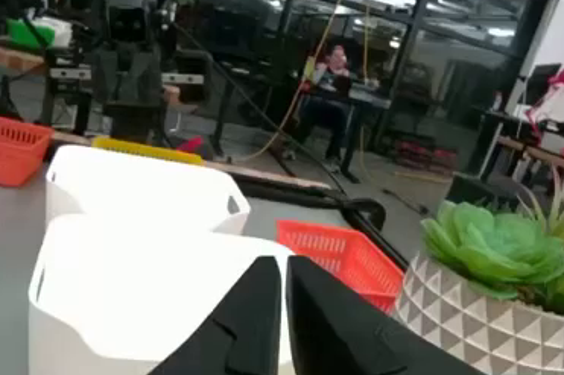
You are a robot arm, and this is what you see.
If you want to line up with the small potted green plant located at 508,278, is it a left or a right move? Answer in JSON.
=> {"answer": "right"}
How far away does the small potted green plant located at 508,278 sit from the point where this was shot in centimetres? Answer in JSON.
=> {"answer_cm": 30.9}
